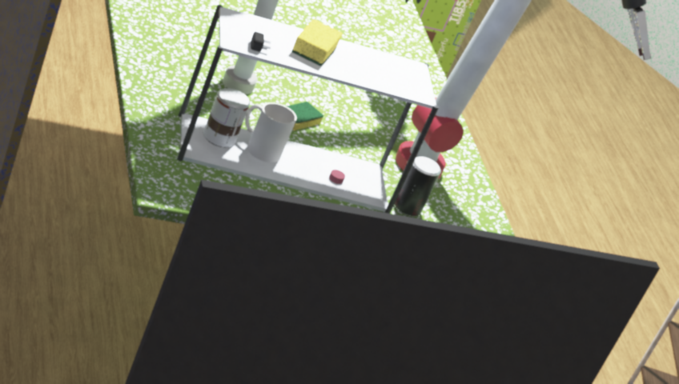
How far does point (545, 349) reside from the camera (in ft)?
10.11

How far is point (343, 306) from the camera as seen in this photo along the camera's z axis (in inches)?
114.72

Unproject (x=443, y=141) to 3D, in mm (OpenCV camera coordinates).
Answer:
(236, -115, 3570)

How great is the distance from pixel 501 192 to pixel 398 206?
165.1 centimetres

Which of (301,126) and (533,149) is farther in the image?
(533,149)

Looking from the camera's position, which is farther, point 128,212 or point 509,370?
point 128,212

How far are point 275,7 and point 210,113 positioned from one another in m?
0.31

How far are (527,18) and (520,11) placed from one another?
286.1cm

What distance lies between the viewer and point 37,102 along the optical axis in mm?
4551

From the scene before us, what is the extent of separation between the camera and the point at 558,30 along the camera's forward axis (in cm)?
626.6

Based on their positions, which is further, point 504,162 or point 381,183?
point 504,162

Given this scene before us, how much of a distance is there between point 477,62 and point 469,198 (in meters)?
0.33

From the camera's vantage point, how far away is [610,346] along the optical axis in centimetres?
310.9

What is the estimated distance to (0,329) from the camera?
3.72 meters

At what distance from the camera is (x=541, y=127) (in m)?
5.54

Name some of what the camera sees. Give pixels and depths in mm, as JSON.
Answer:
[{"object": "cap", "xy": [337, 176], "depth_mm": 3455}, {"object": "can", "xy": [226, 118], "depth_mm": 3369}]

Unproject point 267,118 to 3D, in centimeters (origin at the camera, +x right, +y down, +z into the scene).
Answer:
(-15.3, -15.7, 337.9)

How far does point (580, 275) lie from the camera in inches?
117.29
